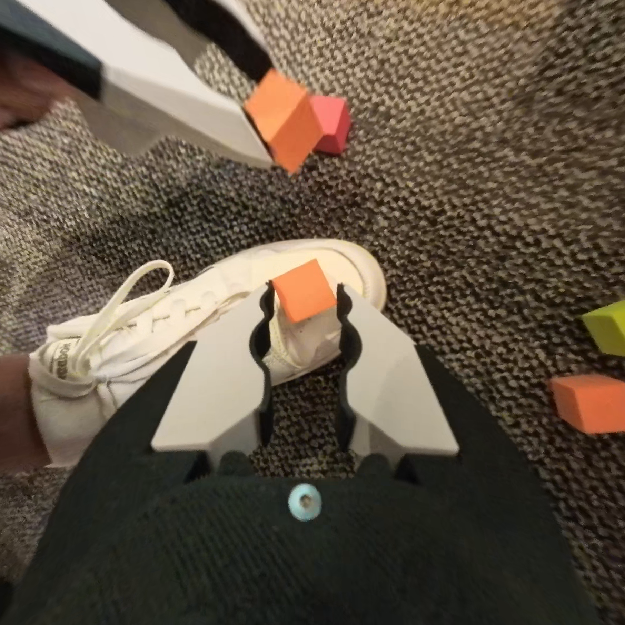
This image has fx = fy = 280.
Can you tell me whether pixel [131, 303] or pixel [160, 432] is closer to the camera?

pixel [160, 432]

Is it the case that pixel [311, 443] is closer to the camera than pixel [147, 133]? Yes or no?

no

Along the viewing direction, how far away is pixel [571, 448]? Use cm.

18.2

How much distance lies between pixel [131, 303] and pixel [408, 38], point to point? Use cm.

27.0

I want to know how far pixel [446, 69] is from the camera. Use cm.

19.9

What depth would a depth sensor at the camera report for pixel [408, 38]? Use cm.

20.5

